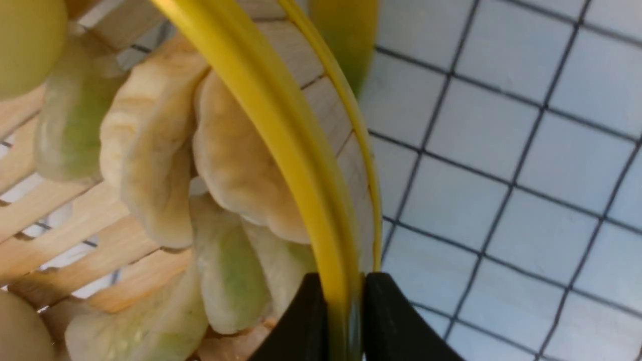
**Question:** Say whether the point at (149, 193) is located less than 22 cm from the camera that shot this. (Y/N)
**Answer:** Y

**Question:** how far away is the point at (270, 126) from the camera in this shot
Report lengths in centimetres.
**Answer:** Roughly 8 cm.

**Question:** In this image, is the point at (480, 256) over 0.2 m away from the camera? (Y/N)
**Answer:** Y

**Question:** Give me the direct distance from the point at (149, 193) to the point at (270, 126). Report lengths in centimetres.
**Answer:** Around 7 cm, point to point.

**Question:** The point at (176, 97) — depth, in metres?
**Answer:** 0.13 m from the camera.

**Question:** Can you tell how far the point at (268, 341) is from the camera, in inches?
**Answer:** Close to 3 in.

